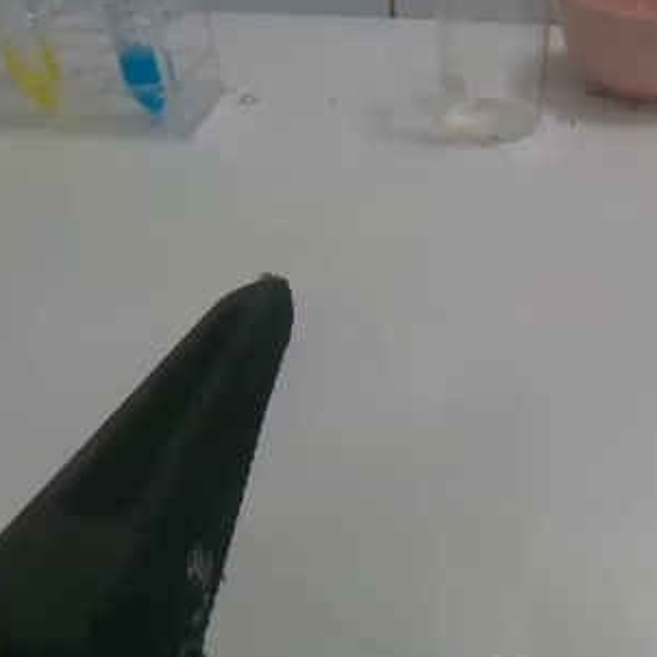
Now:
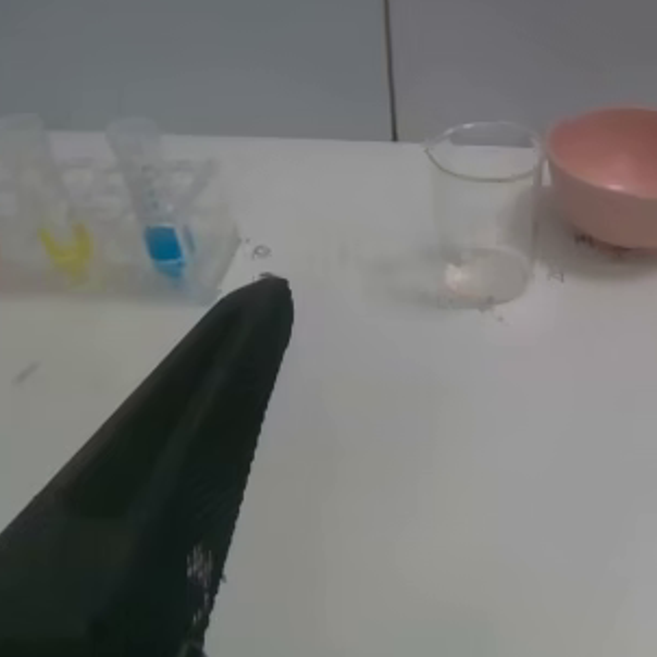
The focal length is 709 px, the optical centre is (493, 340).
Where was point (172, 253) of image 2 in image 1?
[151, 78]
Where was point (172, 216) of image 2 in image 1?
[149, 31]
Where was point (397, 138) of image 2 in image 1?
[395, 14]
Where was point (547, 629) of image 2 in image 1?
[560, 419]
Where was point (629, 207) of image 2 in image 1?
[647, 35]
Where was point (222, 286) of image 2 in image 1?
[204, 123]
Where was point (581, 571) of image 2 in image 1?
[599, 367]
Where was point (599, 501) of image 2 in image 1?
[617, 307]
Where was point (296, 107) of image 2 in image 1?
out of view
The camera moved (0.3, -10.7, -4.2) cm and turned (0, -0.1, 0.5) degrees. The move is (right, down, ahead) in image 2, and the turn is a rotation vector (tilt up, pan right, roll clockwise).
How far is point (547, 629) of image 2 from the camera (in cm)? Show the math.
Match in image 1: (560, 419)
Lens distortion: small
With the camera's turn undone = (560, 419) rotated by (0, 0.1, -0.5) degrees = (562, 418)
Parallax in y = 418 − 629 = -211 px
Pixels from centre = 418 − 340 = 78 px
Depth = (focal length × move down − pixels from centre × move ahead) / parallax = (709 × (-10.7) − 78 × (-4.2)) / (-211) = (-7586.3 − (-327.6)) / (-211) = -7258.7 / (-211) = 34.4 cm
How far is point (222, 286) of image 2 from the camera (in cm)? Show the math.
Match in image 1: (204, 123)
Lens distortion: small
With the camera's turn undone = (204, 123) rotated by (0, 0.1, -0.5) degrees = (204, 126)
Parallax in y = 126 − 286 = -160 px
Pixels from centre = 126 − 340 = -214 px
Depth = (focal length × move down − pixels from centre × move ahead) / parallax = (709 × (-10.7) − (-214) × (-4.2)) / (-160) = (-7586.3 − 898.8) / (-160) = -8485.1 / (-160) = 53.0 cm
